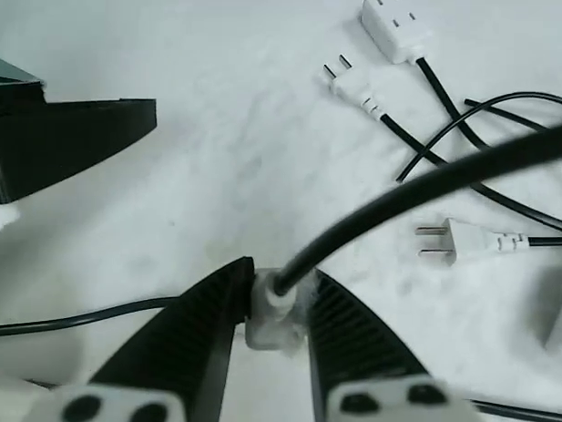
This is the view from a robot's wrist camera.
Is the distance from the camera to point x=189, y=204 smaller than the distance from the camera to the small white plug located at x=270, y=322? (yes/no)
no
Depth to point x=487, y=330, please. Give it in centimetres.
19 centimetres
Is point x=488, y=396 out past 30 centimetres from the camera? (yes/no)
no
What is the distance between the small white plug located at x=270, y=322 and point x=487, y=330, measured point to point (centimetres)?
12 centimetres
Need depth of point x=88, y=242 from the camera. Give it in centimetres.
24 centimetres
